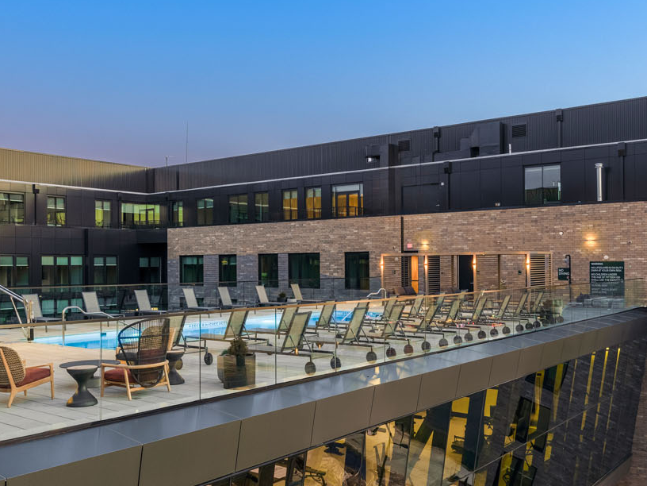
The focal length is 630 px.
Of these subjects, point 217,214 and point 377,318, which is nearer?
point 377,318

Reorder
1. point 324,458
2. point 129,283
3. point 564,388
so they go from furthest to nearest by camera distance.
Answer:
point 129,283
point 564,388
point 324,458

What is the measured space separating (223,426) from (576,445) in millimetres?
12137

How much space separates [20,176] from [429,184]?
90.8 ft

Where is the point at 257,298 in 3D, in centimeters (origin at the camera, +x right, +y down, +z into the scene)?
(-281, 255, 2814)

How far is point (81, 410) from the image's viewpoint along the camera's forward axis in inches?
260

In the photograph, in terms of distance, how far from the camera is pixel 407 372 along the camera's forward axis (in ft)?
31.4

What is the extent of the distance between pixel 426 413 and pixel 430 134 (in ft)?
88.2

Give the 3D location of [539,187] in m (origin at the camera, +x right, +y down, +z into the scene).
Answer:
(10.02, -2.47, 28.33)

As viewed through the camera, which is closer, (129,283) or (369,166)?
(369,166)

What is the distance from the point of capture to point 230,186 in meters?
41.8

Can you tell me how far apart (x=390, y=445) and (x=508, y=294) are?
590cm

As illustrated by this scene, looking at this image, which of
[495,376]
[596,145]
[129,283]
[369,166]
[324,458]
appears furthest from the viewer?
[129,283]

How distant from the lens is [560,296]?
53.4ft

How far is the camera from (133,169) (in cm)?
5026

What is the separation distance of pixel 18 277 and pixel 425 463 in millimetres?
35887

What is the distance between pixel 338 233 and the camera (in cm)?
3189

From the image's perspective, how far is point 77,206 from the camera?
45.5 m

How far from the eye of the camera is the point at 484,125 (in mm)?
32071

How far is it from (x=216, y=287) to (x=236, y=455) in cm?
2846

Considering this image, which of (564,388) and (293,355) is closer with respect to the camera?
(293,355)

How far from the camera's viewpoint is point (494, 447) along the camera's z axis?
1218 centimetres

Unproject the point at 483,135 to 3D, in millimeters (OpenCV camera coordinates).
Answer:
(8466, -5526, 32490)
